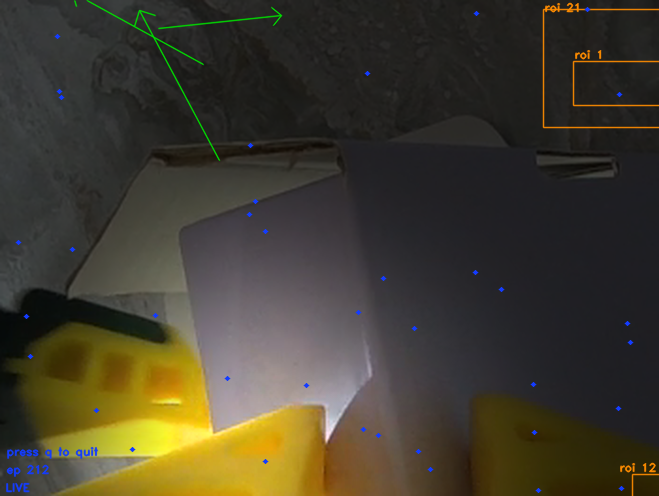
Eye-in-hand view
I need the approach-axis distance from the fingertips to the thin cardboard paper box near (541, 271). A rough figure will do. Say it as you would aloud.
Three centimetres
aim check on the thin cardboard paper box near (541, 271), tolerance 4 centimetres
Yes
